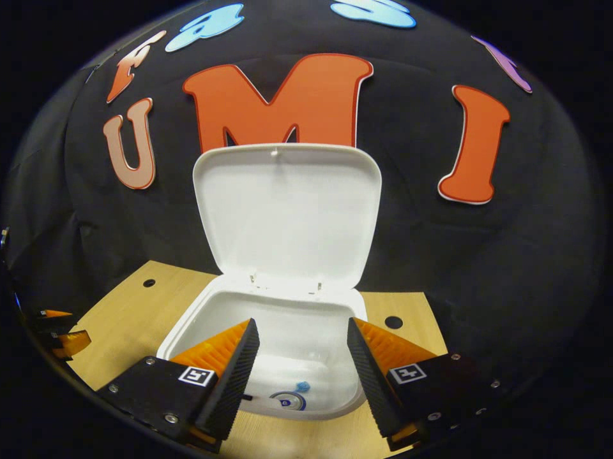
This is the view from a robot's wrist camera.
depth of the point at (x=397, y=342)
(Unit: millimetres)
About 96 mm.
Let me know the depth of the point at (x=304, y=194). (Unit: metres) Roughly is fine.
About 0.18 m.
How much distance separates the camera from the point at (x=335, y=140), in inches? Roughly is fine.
About 12 in.
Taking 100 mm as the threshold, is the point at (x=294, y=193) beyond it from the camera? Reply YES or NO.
YES.
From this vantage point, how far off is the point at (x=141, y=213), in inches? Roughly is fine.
About 19 in.
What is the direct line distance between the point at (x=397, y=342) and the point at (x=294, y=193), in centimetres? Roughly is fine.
About 16 cm.
